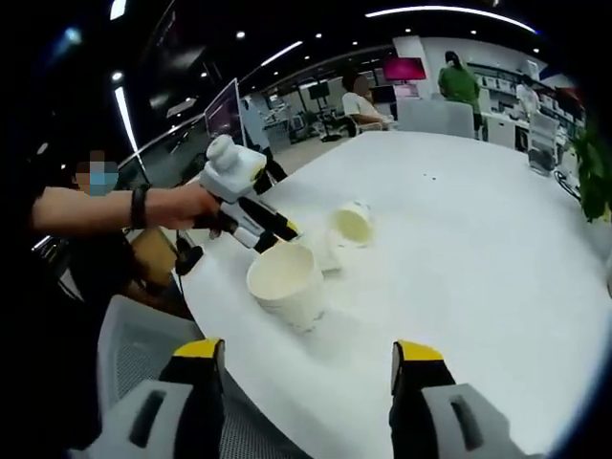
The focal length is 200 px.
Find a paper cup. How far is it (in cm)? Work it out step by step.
Position in the image: (283, 276)
Edges: (271, 313), (312, 252)
Size in pixels = √((312 - 271)² + (313 - 252)²) = 73 px
Real size ≈ 7.2 cm
Distance from the camera = focal length · real size / size in pixels = 200 · 7.2 / 73 = 19.7 cm
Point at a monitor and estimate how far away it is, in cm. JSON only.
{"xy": [317, 91], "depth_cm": 324.1}
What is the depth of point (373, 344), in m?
0.208
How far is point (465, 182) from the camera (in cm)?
39.0
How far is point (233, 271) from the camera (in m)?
0.398
